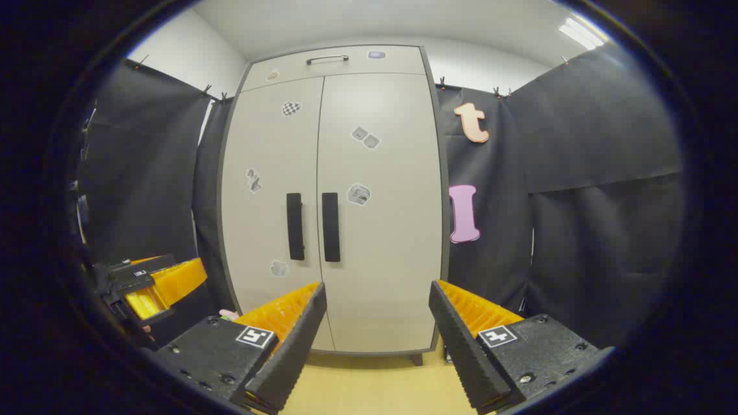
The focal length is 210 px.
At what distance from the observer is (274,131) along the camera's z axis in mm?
416

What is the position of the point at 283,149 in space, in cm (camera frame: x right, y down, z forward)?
(-18.9, -14.5, 41.5)

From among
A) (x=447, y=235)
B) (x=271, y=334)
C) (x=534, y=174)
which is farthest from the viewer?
(x=534, y=174)

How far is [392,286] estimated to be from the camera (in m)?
0.408

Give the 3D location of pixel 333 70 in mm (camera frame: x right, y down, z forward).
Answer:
(-95, -402, 419)

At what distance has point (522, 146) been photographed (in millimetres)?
883

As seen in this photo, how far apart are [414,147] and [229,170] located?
43.4 centimetres

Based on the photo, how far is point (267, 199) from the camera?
0.415 m

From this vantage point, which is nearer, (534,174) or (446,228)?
(446,228)

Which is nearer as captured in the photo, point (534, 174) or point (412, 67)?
point (412, 67)

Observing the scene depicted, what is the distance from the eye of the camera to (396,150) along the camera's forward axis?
40.5 cm

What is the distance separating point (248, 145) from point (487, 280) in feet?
3.928

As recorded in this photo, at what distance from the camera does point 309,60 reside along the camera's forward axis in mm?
419

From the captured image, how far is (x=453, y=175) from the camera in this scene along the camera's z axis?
91.8cm

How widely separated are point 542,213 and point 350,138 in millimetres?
1031

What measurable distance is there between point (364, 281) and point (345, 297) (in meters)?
0.063

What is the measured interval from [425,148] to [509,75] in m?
1.416

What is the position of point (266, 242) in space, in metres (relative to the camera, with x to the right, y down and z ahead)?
(-0.229, 0.088, 0.416)

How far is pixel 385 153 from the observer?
1.332 feet

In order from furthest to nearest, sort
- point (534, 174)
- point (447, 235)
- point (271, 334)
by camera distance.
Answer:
1. point (534, 174)
2. point (447, 235)
3. point (271, 334)

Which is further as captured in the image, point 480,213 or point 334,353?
point 480,213

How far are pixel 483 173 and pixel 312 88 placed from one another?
879 millimetres

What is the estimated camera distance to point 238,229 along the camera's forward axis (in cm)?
41.7
